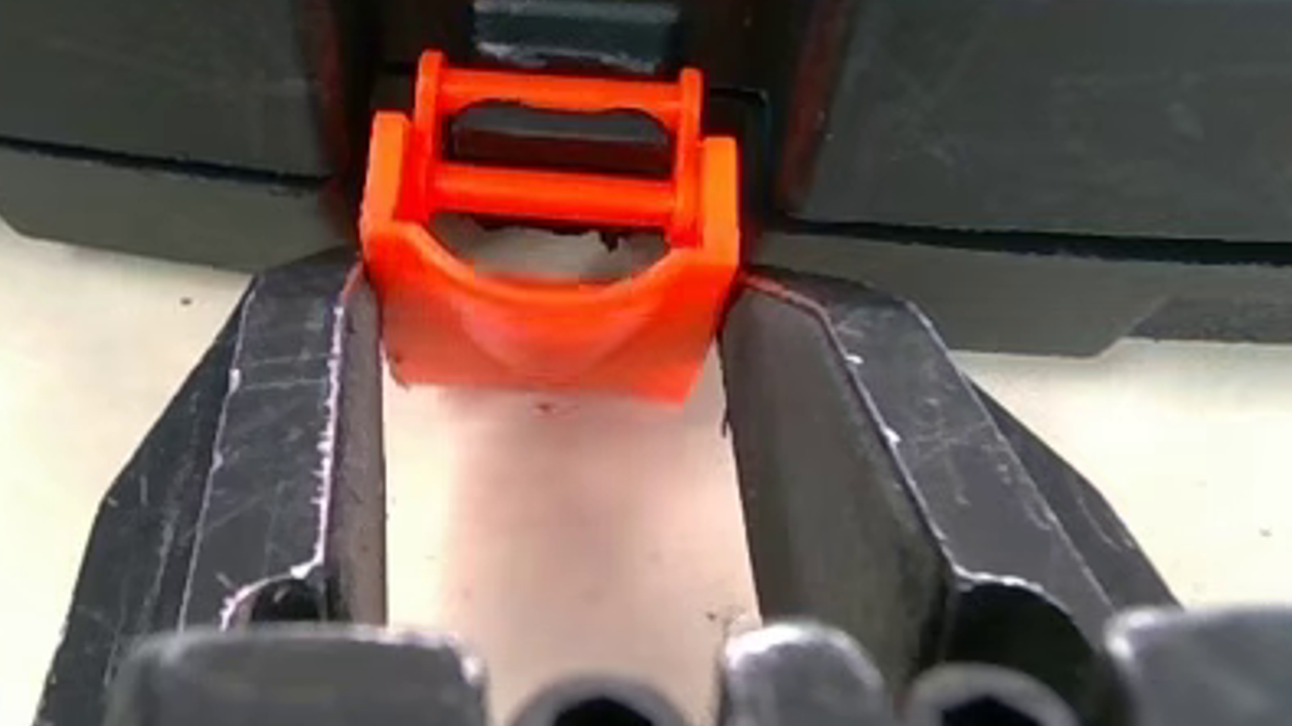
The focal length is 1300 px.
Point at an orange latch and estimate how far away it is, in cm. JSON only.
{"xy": [462, 328], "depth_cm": 9.8}
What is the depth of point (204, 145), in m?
0.106
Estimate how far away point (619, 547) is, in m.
0.121
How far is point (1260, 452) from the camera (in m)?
0.122
